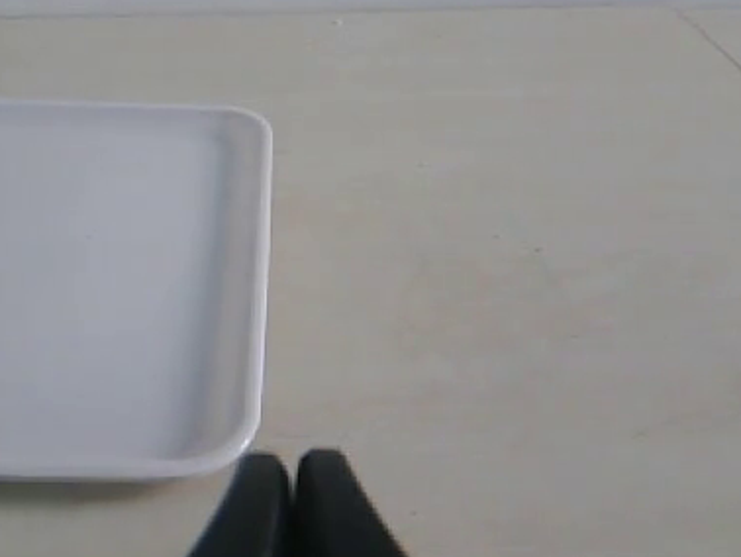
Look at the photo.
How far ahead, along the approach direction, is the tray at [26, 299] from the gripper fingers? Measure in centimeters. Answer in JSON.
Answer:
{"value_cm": 27.8}
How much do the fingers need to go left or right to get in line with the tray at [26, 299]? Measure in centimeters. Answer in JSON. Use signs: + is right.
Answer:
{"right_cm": -11.2}
